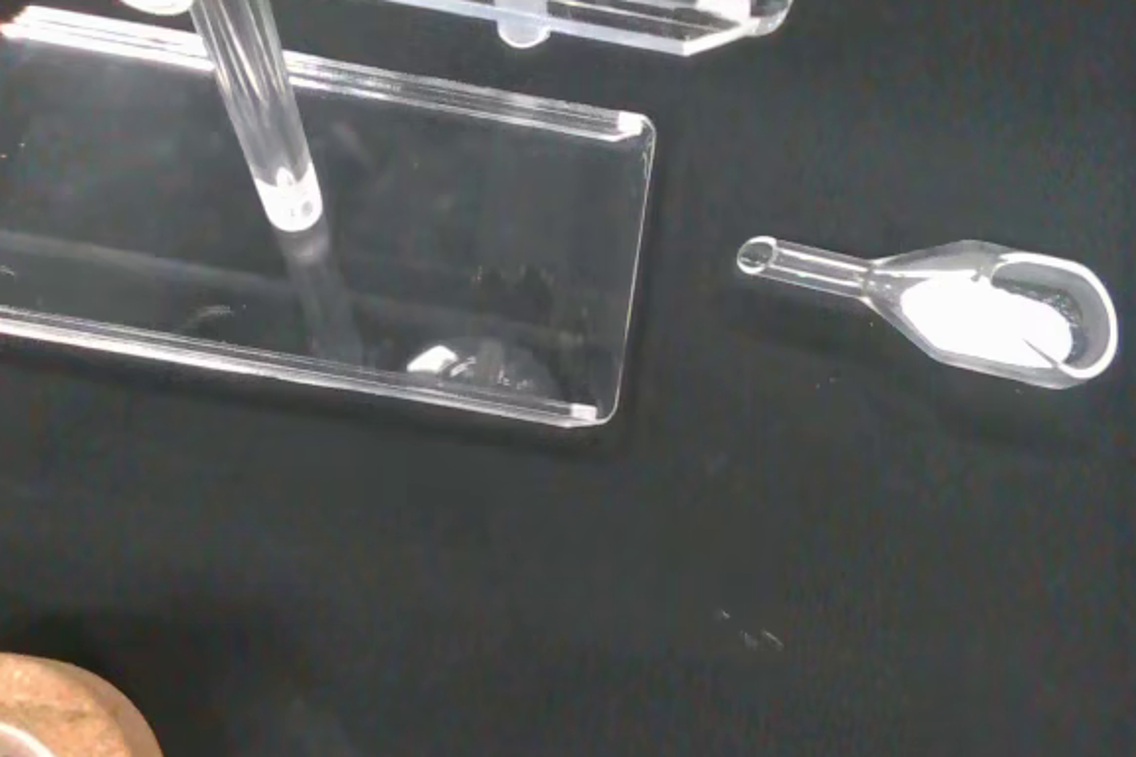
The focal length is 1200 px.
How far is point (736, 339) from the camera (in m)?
0.344
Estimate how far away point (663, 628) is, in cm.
31.9
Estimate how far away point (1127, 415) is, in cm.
34.6
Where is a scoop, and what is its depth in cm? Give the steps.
Location: (977, 305)
Endpoints: (739, 248), (1119, 339)
Span in pixels = √((1119 − 739)² + (339 − 248)²) = 391 px
Actual span ≈ 10.7 cm
Depth = focal length × actual span ÷ span in pixels = 1200 × 10.7 ÷ 391 = 32.8 cm
